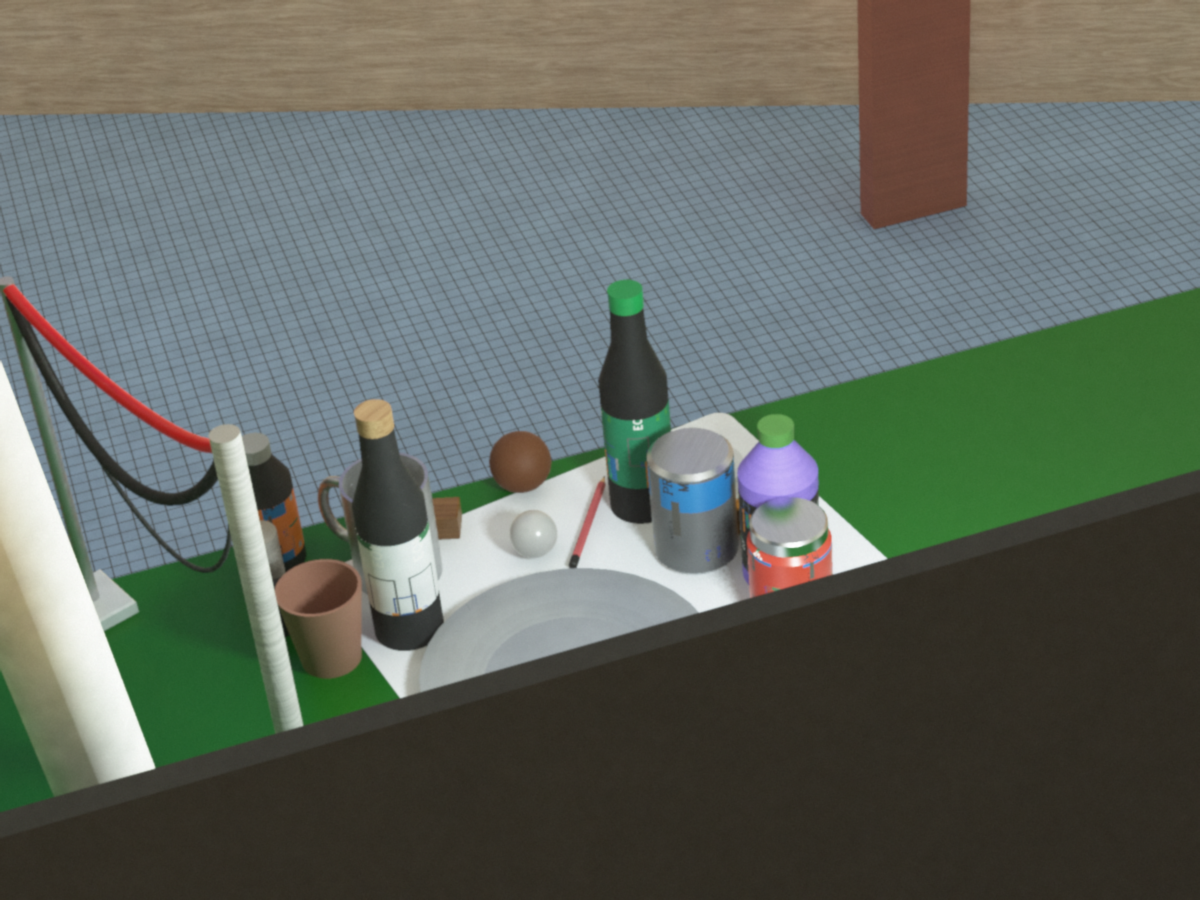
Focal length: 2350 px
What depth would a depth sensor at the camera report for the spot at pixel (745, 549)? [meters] 2.00 m
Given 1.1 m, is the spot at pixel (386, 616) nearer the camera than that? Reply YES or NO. NO
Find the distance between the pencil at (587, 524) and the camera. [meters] 2.09 m
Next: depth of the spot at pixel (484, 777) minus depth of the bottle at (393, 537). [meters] -0.52 m
